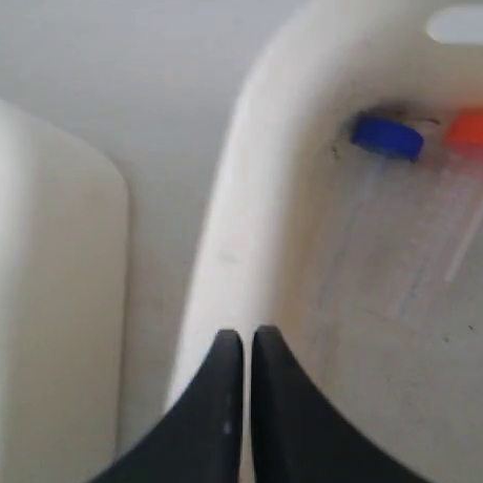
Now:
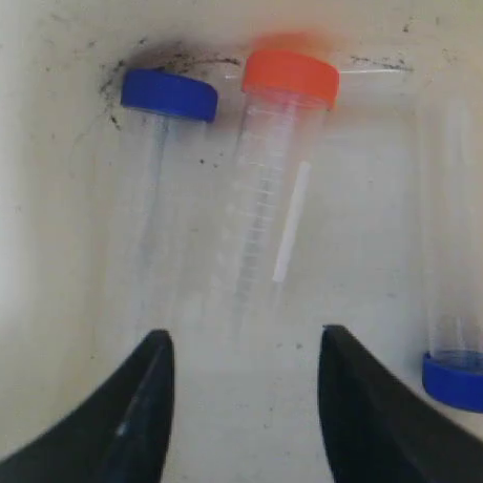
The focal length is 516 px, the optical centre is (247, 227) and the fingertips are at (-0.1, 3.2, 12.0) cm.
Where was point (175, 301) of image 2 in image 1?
[361, 287]
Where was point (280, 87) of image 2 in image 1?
[480, 143]
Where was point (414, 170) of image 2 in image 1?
out of view
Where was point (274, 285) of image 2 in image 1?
[440, 288]
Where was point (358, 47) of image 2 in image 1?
out of view
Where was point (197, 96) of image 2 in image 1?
[412, 142]
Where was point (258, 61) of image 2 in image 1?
[465, 122]
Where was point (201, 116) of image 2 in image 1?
[409, 156]
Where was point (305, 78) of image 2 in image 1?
out of view
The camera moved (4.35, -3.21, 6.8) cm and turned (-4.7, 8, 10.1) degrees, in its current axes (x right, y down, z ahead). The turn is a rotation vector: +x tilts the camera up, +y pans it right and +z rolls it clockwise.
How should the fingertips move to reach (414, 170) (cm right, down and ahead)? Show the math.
Same point in image 1: out of view, so can't triangulate
Depth by eye ≈ 20.1 cm
Right of the camera = (x − centre x) × depth ÷ focal length = (414 − 247) × 20.1 ÷ 516 = 6.5 cm
Down from the camera = (y − centre y) × depth ÷ focal length = (170 − 227) × 20.1 ÷ 516 = -2.2 cm
Offset = (right, down, depth) − fingertips = (6.5, -2.2, 20.1) − (-0.1, 3.2, 12.0) = (6.6, -5.4, 8.1) cm
Between the fingers? no
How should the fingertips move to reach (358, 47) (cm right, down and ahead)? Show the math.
Same point in image 1: out of view, so can't triangulate
Depth by eye ≈ 19.4 cm
Right of the camera = (x − centre x) × depth ÷ focal length = (358 − 247) × 19.4 ÷ 516 = 4.2 cm
Down from the camera = (y − centre y) × depth ÷ focal length = (47 − 227) × 19.4 ÷ 516 = -6.8 cm
Offset = (right, down, depth) − fingertips = (4.2, -6.8, 19.4) − (-0.1, 3.2, 12.0) = (4.3, -10.0, 7.4) cm
Between the fingers? no
